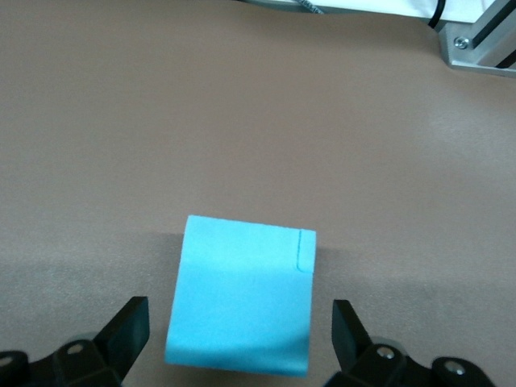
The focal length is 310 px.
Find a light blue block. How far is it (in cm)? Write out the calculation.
Location: (240, 318)
Endpoints: (235, 369), (251, 223)
Apparent size = √((251 - 235)² + (369 - 223)²) = 147 px
Physical size ≈ 6.0 cm
Distance from the camera = focal length × physical size / apparent size = 310 × 6.0 / 147 = 12.7 cm
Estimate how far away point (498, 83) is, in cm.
24.8
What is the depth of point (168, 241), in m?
0.196
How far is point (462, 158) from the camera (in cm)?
22.7
